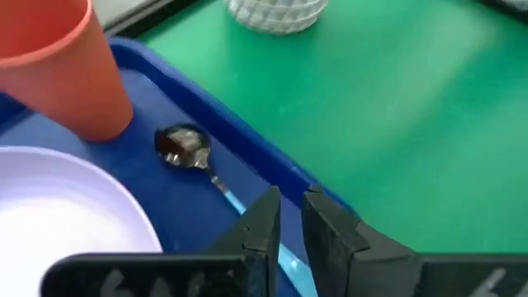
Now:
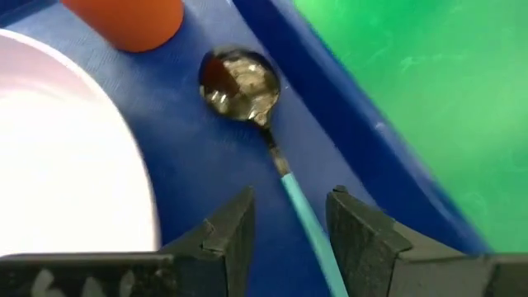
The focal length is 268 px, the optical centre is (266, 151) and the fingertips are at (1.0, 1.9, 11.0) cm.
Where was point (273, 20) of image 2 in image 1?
[197, 104]
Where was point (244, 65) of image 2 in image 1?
[183, 133]
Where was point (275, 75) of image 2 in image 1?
[205, 135]
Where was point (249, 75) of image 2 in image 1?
[188, 139]
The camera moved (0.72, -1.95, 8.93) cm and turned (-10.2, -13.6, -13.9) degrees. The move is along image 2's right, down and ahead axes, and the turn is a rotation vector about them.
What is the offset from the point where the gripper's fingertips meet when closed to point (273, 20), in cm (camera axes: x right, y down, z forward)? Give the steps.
Match in image 1: (197, 104)
Lens distortion: small
Without the rotation = (197, 104) rotated by (10.2, 13.6, 13.9) degrees = (279, 47)
Parallax in y = 47 − 20 = 27 px
Pixels from centre = 47 − 151 = -104 px
Depth = (focal length × move down − pixels from centre × move ahead) ÷ parallax = (268 × (-1.95) − (-104) × 8.93) ÷ 27 = (-522.6 − (-928.72)) ÷ 27 = 406.12 ÷ 27 = 15.0 cm
Right of the camera = (x − centre x) × depth ÷ focal length = (273 − 266) × 15.0 ÷ 268 = 0.4 cm
Down from the camera = (y − centre y) × depth ÷ focal length = (20 − 151) × 15.0 ÷ 268 = -7.3 cm
Offset = (right, down, depth) − fingertips = (0.4, -7.3, 15.0) − (1.0, 1.9, 11.0) = (-0.6, -9.2, 4.0) cm
If I closed now, would that point be between the fingertips? no
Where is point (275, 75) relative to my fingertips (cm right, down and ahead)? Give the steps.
Match in image 1: (205, 135)
Lens distortion: small
Without the rotation = (205, 135) rotated by (10.2, 13.6, 13.9) degrees = (280, 81)
Parallax in y = 81 − 75 = 6 px, too small to triangulate
Depth ≈ 15.0 cm
Right of the camera = (x − centre x) × depth ÷ focal length = (275 − 266) × 15.0 ÷ 268 = 0.5 cm
Down from the camera = (y − centre y) × depth ÷ focal length = (75 − 151) × 15.0 ÷ 268 = -4.3 cm
Offset = (right, down, depth) − fingertips = (0.5, -4.3, 15.0) − (1.0, 1.9, 11.0) = (-0.5, -6.2, 4.0) cm
If I closed now, would that point be between the fingertips? no
